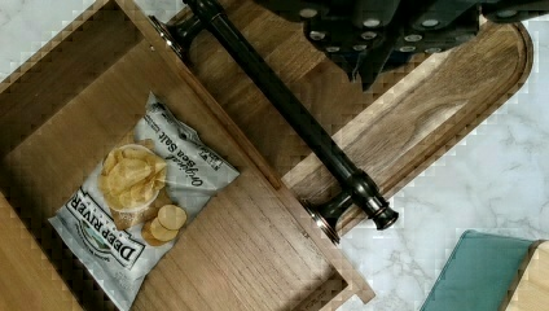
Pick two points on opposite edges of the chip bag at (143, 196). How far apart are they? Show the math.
Real size ≈ 17.1 cm
Opposite edges: (86, 266), (196, 132)
Size in the image = √((196 - 86)² + (266 - 132)²) = 173 px
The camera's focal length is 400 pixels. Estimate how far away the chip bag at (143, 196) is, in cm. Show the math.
Distance from the camera = focal length · real size / size in the image = 400 · 17.1 / 173 = 39.5 cm
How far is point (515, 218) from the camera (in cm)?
42.8
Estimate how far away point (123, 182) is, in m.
0.38
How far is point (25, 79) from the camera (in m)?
0.39
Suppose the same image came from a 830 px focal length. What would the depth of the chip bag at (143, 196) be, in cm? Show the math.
Distance from the camera = focal length · real size / size in the image = 830 · 17.1 / 173 = 82.0 cm
